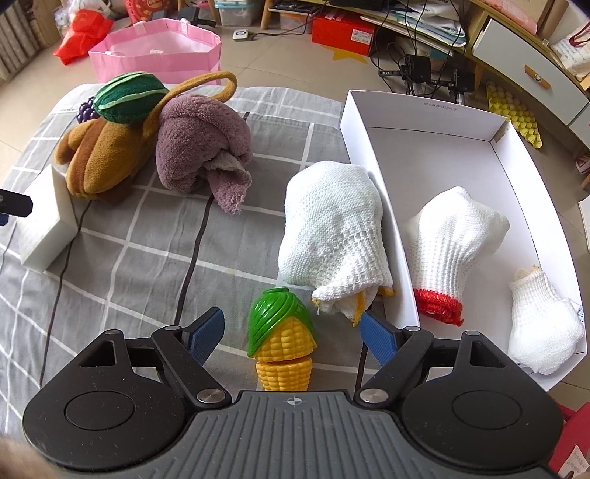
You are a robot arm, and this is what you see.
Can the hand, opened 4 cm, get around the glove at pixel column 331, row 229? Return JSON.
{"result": false}
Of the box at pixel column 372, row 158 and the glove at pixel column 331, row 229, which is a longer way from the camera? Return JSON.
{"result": "box"}
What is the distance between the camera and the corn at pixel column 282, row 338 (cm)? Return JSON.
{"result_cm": 15}
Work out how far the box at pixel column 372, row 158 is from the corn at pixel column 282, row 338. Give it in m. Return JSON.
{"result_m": 0.14}
